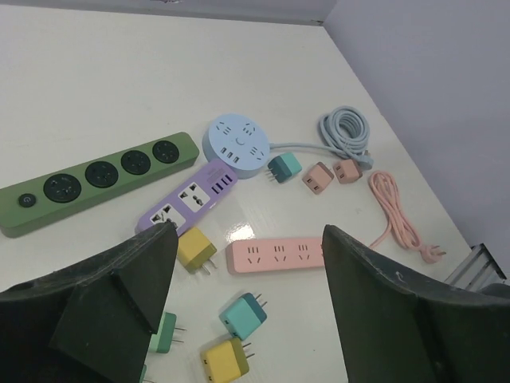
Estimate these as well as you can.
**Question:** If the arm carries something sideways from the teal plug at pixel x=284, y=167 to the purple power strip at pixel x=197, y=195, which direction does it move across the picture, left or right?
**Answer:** Left.

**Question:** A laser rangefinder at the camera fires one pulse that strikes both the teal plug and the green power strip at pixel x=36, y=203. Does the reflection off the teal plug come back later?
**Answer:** Yes.

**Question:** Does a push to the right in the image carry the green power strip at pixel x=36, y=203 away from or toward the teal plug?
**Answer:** Toward.

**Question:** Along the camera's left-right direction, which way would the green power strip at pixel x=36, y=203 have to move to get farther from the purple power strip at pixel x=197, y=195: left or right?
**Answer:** Left.

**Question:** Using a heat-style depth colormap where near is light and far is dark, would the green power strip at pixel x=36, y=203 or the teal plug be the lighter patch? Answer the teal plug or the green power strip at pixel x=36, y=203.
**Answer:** The green power strip.

